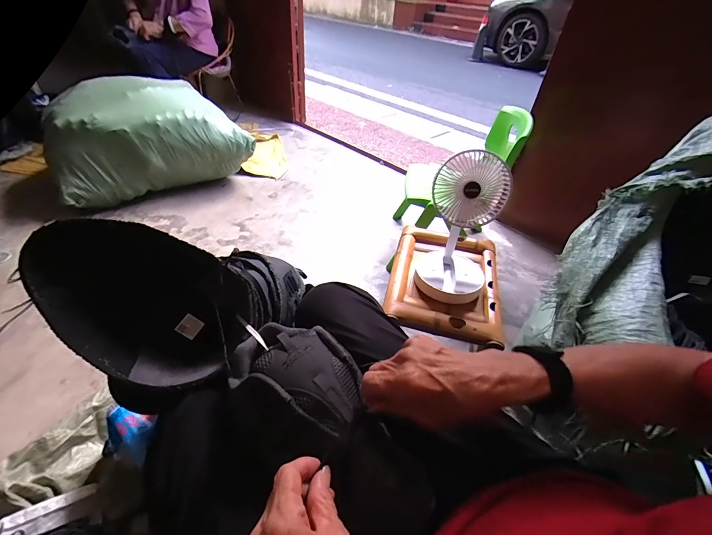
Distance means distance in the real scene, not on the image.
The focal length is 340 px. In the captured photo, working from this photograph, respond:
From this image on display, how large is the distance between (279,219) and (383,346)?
3.745 feet

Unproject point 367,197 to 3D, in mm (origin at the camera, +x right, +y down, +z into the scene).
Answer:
(56, -348, 1690)

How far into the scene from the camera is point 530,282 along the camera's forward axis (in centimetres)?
130.9

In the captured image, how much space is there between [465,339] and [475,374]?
18.31 inches

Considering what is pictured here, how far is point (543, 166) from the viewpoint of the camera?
1477 millimetres

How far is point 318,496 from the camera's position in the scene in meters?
0.264

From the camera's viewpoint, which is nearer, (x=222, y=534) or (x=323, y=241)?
(x=222, y=534)

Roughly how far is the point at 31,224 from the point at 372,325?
5.217ft

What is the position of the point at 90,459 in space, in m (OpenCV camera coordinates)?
(-0.520, 0.375, 0.668)

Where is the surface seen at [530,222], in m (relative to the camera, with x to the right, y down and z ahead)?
(0.908, -0.232, 1.774)

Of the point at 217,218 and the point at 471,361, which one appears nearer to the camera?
the point at 471,361

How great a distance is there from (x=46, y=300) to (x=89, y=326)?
4.6 centimetres

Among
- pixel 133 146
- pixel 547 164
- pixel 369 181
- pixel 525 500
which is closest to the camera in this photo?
pixel 525 500

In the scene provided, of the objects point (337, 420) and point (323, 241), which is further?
point (323, 241)

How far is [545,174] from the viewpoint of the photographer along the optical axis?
1.536 meters

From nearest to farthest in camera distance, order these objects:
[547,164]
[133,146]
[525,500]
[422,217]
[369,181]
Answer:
[525,500] < [422,217] < [133,146] < [547,164] < [369,181]

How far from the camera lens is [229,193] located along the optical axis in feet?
5.308

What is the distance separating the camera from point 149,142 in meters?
1.342

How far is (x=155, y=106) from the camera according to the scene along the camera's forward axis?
1385mm

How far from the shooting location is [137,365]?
1.291 feet

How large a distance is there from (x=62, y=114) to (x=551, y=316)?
5.534ft

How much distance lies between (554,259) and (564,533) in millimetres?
1388

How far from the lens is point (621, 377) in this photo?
299 millimetres
